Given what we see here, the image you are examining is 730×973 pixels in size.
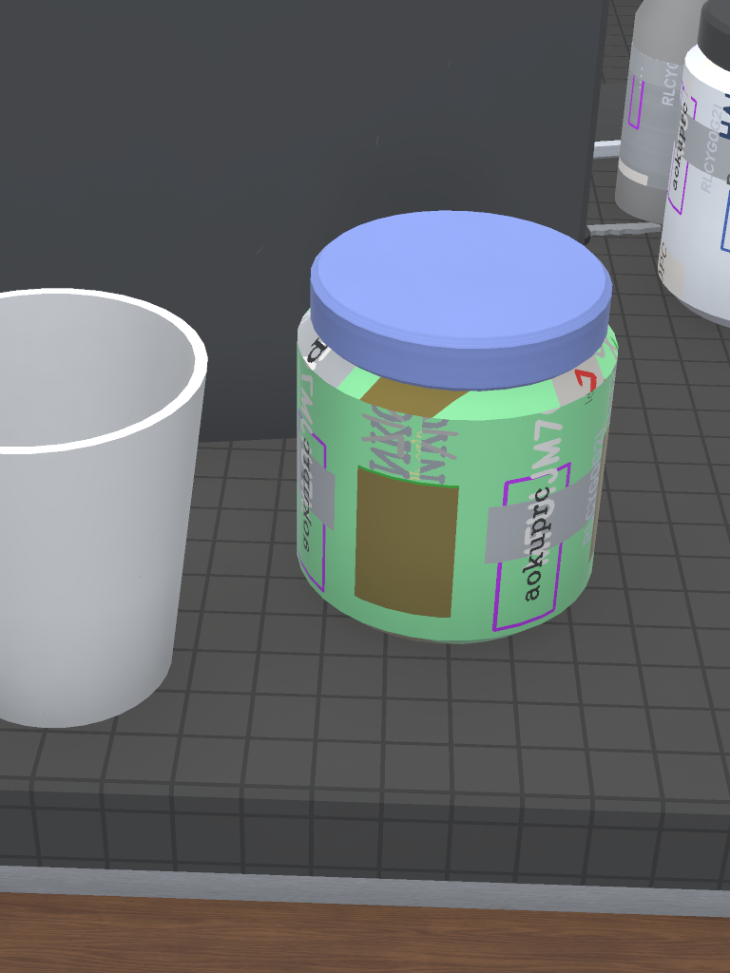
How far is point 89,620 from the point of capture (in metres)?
0.400

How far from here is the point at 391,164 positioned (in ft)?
1.618

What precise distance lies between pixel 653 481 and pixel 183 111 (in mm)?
184

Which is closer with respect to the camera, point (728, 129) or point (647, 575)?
point (647, 575)

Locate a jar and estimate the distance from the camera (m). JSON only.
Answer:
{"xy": [452, 424], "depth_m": 0.409}

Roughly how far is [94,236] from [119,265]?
0.012m

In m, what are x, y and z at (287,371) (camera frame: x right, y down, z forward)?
(-0.024, -0.036, 0.527)

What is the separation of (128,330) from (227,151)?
0.275 ft

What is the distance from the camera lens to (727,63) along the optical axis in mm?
567

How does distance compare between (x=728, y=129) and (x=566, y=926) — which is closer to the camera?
(x=728, y=129)

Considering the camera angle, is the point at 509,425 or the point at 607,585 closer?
the point at 509,425

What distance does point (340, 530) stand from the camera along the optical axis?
0.441 meters

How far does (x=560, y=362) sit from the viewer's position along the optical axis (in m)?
0.412

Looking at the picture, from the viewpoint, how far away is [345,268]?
1.415 ft

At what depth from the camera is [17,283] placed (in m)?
0.499

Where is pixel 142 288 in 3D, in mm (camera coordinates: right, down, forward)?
(-67, -60, 505)

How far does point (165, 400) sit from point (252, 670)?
76 mm

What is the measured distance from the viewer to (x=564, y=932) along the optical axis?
149.3 centimetres
